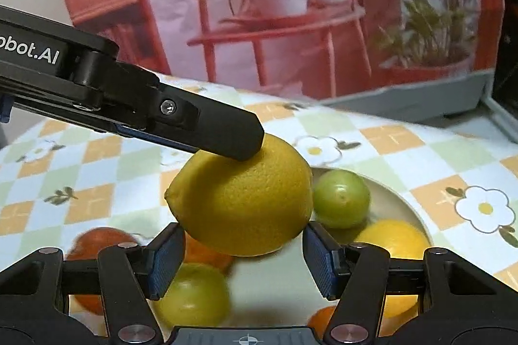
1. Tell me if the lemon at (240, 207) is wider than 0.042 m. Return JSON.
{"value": true}
